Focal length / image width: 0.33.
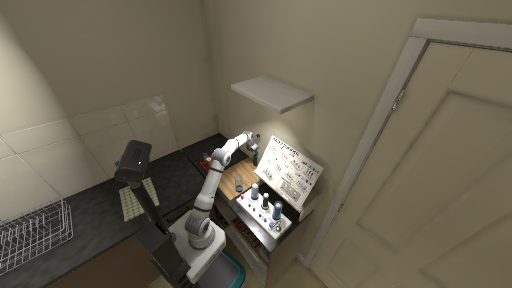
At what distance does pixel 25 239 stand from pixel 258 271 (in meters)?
1.68

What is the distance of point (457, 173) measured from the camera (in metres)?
0.68

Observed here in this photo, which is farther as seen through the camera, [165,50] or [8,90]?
[165,50]

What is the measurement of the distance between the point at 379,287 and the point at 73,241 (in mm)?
1988

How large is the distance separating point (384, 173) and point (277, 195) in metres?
0.79

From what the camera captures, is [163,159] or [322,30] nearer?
[322,30]

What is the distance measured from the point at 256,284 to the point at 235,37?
2100mm

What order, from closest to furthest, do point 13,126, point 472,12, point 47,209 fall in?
1. point 472,12
2. point 13,126
3. point 47,209

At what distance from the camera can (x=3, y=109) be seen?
3.326 feet

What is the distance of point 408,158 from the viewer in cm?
78.4

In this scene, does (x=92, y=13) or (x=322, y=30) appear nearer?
(x=322, y=30)

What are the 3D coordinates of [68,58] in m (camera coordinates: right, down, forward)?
(-1.100, -0.501, 1.082)

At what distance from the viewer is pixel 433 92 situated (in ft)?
2.08

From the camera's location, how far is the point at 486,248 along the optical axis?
27.57 inches

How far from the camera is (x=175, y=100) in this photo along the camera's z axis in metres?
1.62

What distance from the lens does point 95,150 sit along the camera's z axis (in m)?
1.40

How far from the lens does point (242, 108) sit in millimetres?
1580

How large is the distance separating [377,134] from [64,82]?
1.76 metres

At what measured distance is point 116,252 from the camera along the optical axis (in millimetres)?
1230

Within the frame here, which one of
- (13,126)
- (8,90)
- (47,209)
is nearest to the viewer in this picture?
(8,90)

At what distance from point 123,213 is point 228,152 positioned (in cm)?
93.1

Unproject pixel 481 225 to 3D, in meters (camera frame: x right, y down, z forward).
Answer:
(0.833, 0.301, 0.681)

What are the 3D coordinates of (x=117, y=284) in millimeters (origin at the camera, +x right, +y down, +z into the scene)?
(-1035, 1050, 1380)
